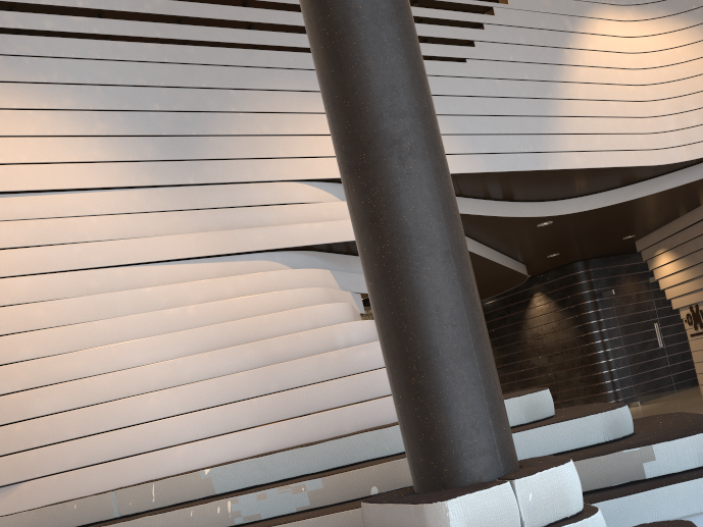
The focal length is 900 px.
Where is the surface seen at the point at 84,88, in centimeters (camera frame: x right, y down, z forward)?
(-179, -116, 640)

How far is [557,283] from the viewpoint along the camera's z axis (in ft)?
52.5

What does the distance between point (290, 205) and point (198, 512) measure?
282cm

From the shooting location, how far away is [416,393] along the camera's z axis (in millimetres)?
2957

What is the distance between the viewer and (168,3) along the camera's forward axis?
696 cm

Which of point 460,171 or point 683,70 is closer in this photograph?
point 460,171

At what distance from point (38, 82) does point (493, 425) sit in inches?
177

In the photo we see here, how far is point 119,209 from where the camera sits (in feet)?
20.7

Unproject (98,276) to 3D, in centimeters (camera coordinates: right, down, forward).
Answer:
(-166, 10, 607)

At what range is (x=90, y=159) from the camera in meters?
6.28

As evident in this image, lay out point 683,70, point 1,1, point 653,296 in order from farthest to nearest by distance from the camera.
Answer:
point 653,296
point 683,70
point 1,1

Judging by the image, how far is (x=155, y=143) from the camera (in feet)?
21.6

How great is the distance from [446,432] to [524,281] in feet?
46.1

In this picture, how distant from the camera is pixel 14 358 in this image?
5.62 m

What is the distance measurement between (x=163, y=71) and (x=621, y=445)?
425cm

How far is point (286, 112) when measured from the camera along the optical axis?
24.0 ft

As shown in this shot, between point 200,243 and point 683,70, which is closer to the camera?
point 200,243

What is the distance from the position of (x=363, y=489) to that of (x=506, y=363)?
1277 cm

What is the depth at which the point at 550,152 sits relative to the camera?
8953 millimetres

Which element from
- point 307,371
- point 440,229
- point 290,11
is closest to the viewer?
point 440,229

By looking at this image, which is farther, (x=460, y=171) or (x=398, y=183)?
(x=460, y=171)

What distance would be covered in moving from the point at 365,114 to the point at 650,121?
7626mm

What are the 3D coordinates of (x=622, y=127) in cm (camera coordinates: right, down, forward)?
(287, -142, 964)
